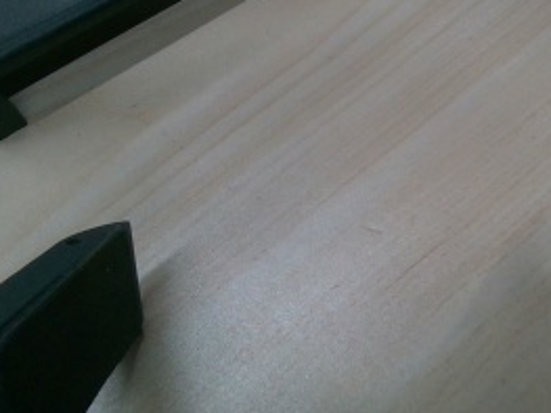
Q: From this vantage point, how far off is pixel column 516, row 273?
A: 13.0 centimeters
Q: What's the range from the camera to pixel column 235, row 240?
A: 14.3 centimeters
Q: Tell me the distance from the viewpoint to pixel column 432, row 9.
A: 18.6 centimeters
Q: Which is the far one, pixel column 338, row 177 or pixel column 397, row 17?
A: pixel column 397, row 17
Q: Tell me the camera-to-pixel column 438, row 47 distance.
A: 17.6 centimeters
